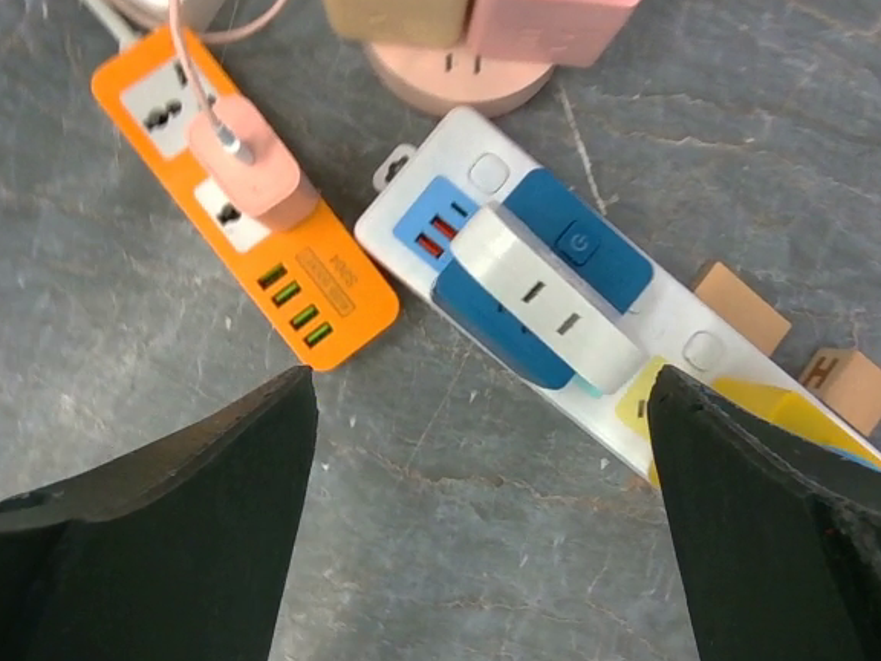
the on-screen vertical direction for getting the orange socket strip seen at (147, 104) to the blue adapter seen at (600, 248) is down
In image terms, to be aligned with the gripper, the pink plug seen at (256, 164) must travel to the right.
The direction the white socket strip seen at (701, 338) must move sideways to be horizontally centred in the image is left.
